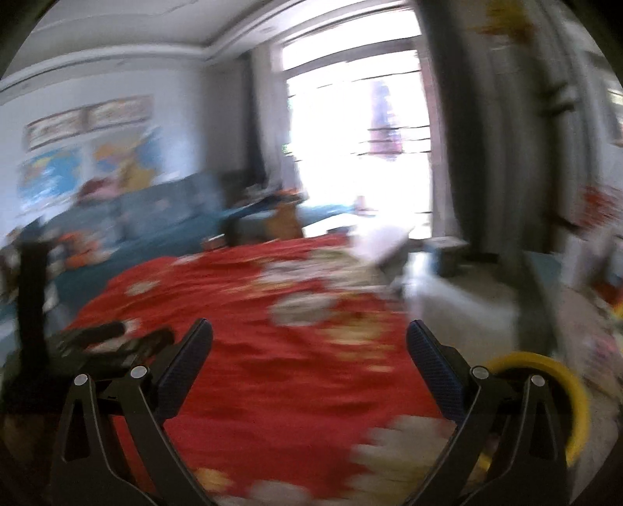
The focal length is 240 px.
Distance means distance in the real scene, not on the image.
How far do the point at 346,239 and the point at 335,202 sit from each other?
1294 mm

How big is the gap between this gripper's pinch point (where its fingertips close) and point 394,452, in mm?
174

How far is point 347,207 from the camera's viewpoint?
252.5cm

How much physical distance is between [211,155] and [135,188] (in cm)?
119.9

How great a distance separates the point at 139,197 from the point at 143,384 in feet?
9.057

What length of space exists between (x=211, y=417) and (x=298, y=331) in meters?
0.195

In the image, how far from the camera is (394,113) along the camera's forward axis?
1.995 metres

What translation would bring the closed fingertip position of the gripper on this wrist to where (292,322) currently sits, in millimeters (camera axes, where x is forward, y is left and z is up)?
(271, 31, -77)

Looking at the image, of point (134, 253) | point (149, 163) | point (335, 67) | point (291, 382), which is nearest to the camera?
point (291, 382)

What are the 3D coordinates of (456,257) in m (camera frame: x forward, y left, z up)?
(1.557, -1.107, -0.010)

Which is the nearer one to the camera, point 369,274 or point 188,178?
point 369,274

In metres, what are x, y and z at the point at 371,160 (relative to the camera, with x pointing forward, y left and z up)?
(2.344, -0.658, 1.017)

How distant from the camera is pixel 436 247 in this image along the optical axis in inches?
62.57

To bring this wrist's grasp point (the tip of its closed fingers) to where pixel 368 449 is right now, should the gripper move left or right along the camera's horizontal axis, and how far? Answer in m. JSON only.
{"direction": "right", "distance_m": 0.055}

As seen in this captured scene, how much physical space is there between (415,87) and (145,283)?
8.390 ft

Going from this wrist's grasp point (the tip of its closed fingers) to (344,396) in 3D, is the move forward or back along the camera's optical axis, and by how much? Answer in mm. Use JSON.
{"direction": "forward", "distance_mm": 113}

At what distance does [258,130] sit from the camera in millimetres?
2512

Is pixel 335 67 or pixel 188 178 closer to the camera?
pixel 335 67

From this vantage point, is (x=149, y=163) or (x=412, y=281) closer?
(x=412, y=281)

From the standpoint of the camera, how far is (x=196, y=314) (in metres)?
0.435

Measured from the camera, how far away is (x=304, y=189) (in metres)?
2.919

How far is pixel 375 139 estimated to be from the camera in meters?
2.230

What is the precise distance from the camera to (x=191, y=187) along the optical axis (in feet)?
8.396

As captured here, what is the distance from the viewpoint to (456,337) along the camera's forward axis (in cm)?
102.6

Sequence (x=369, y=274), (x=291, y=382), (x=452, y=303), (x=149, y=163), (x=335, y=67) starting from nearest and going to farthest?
(x=291, y=382) → (x=369, y=274) → (x=452, y=303) → (x=335, y=67) → (x=149, y=163)

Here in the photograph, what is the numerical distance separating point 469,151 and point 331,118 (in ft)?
5.111

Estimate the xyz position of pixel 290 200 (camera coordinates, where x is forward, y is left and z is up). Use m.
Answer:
(2.490, 0.202, 0.585)
